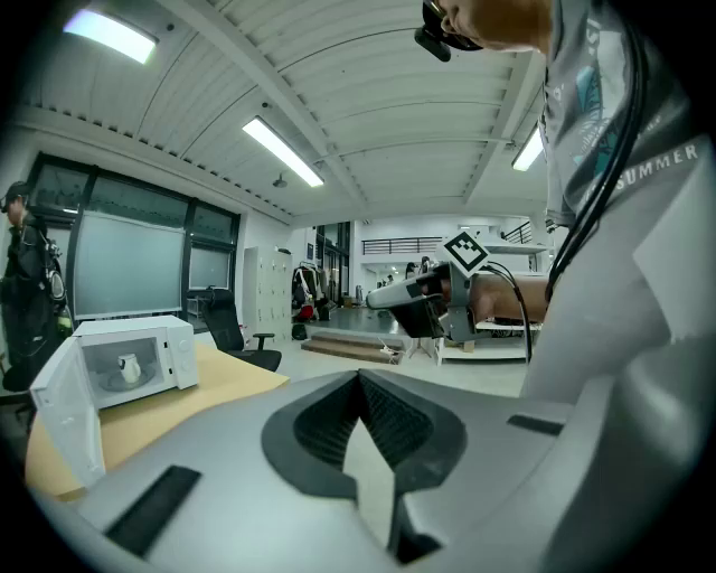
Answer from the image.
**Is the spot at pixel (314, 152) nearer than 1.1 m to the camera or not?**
no

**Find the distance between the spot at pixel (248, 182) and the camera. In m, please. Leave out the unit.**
2.40

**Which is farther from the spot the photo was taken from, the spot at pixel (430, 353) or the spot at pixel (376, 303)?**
spot at pixel (430, 353)

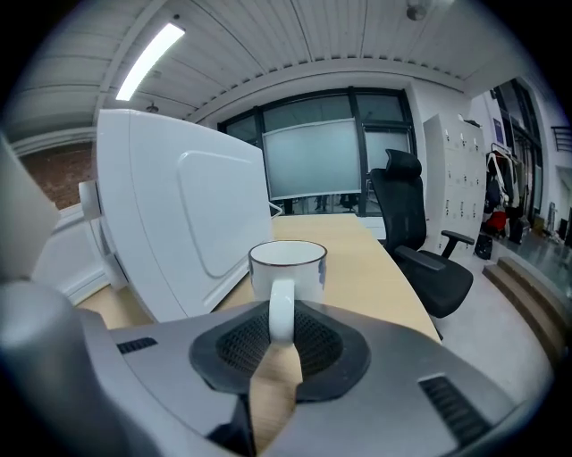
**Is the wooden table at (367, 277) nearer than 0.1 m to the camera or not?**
no

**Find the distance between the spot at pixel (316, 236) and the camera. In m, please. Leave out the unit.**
0.50

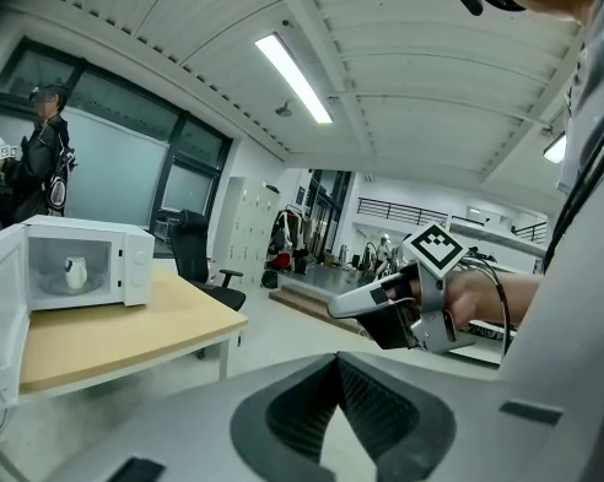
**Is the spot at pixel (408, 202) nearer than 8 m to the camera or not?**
yes

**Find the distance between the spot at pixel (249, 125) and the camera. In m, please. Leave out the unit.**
3.19

